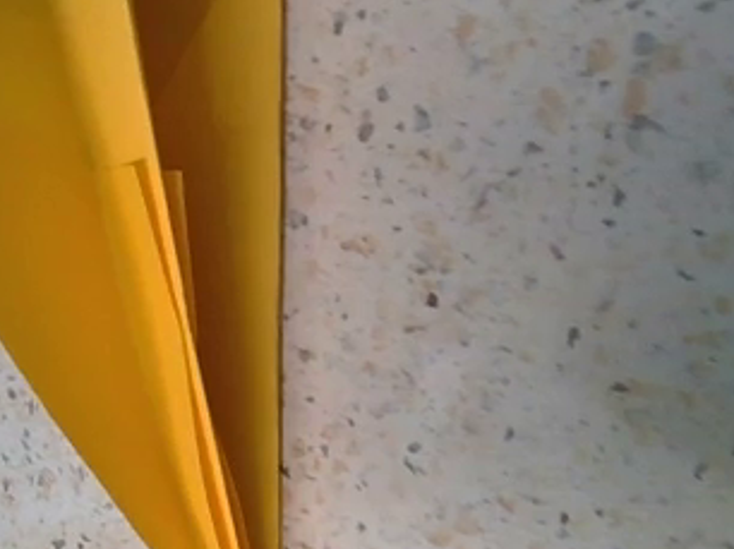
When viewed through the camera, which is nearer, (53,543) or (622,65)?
(622,65)

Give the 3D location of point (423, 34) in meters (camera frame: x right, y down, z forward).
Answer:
(0.008, -0.034, 0.135)

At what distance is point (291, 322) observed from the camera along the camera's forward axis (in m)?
0.151

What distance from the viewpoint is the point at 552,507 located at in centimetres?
12.6

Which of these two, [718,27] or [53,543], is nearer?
[718,27]

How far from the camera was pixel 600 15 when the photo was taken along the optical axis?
0.393ft

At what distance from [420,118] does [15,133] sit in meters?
0.064

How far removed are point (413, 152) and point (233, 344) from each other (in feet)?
0.143

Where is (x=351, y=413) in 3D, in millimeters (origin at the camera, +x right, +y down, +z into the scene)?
(-2, 22, 145)

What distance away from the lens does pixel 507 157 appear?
128 millimetres

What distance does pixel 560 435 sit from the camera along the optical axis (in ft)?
0.410

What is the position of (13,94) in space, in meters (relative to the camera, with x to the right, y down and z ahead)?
(-0.055, -0.028, 0.149)

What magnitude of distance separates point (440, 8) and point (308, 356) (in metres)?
0.056

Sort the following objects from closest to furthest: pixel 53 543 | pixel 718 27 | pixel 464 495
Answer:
pixel 718 27
pixel 464 495
pixel 53 543

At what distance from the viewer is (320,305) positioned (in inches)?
5.82

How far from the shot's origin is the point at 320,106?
14.6 centimetres

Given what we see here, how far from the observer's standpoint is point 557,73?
123 millimetres

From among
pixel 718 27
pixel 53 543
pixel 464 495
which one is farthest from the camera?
pixel 53 543

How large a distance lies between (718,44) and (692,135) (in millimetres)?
11

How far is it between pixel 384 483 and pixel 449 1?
2.79 inches

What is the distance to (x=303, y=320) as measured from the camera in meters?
0.150

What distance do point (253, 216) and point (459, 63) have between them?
0.042 meters
